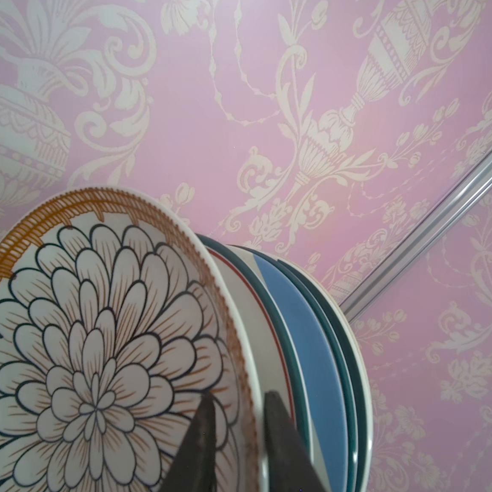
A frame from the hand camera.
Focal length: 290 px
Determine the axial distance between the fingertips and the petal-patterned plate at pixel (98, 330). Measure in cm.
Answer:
5.5
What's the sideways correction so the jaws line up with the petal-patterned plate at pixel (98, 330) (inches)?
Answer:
2.8 left
